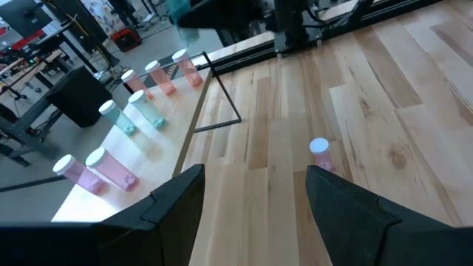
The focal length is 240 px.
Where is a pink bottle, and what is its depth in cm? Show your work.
Pixel: (68, 167)
Endpoints: (59, 160), (100, 193)
Size in the image = √((100 − 59)² + (193 − 160)²) = 53 px
Actual size ≈ 6.6 cm
Depth = focal length × actual size ÷ size in the image = 240 × 6.6 ÷ 53 = 29.9 cm
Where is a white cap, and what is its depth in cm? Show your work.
Pixel: (319, 146)
Endpoints: (309, 148), (328, 142)
Size in the image = √((328 − 309)² + (148 − 142)²) = 20 px
Actual size ≈ 2.7 cm
Depth = focal length × actual size ÷ size in the image = 240 × 2.7 ÷ 20 = 32.4 cm
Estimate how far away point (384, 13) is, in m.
0.576
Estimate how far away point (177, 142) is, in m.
0.331
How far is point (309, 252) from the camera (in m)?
0.307
